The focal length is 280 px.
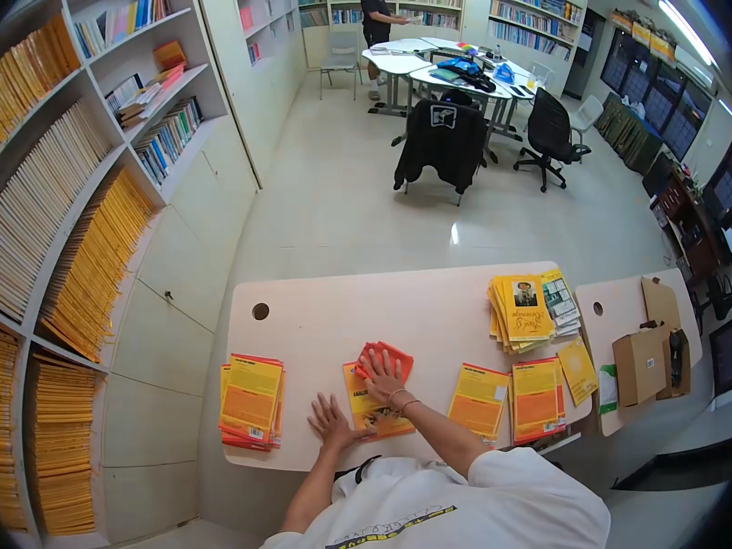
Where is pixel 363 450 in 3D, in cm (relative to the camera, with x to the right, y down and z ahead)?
(-0.1, 46.0, 62.9)

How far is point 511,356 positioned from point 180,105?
2036 mm

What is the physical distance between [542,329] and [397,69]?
1.98 meters

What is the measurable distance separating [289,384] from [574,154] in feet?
9.16

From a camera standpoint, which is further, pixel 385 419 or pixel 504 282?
pixel 504 282

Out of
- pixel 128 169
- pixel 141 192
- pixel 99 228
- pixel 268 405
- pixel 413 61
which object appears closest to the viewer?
pixel 268 405

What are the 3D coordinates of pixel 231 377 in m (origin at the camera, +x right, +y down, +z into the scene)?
(-0.384, 0.300, 0.701)

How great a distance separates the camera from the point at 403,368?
757 millimetres

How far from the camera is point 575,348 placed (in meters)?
0.79

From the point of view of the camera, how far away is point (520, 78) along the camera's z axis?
171.3 cm

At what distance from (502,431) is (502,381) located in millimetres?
157

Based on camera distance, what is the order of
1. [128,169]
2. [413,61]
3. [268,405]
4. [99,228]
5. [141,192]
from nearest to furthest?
[268,405], [99,228], [128,169], [141,192], [413,61]

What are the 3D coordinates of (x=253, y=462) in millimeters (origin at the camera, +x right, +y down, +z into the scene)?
(-318, 549, 629)

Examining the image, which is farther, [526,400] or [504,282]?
[504,282]

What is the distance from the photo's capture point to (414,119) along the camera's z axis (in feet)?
5.25

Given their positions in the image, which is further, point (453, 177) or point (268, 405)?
point (453, 177)

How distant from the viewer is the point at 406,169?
6.312ft

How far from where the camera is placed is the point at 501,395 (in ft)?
2.31

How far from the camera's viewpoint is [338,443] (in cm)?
59.0

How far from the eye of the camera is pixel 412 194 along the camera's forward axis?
7.091ft

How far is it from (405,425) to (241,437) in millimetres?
457

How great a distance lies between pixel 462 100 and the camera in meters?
1.34

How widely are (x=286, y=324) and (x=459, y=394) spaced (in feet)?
1.86
